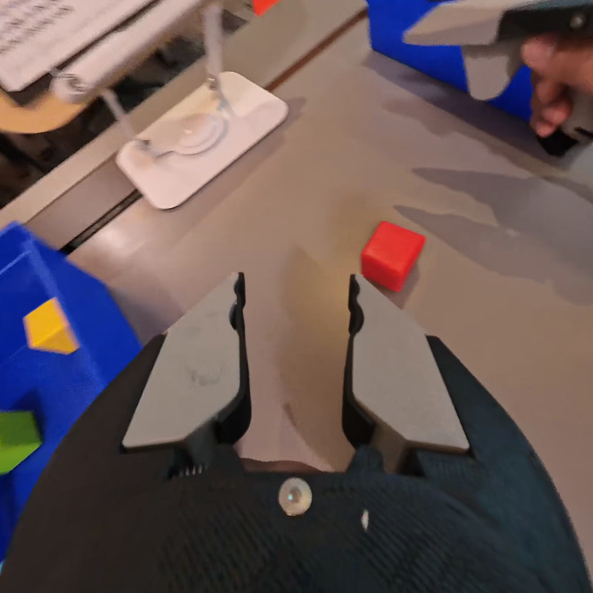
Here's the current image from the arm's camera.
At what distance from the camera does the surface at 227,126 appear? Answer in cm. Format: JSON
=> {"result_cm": 39.8}
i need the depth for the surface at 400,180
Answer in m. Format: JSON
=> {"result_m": 0.311}
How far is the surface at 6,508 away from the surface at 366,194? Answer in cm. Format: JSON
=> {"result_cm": 47.2}
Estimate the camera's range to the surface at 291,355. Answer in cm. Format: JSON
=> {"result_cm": 26.6}
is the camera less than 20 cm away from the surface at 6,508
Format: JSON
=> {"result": false}
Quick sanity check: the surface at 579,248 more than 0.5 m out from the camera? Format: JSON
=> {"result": false}
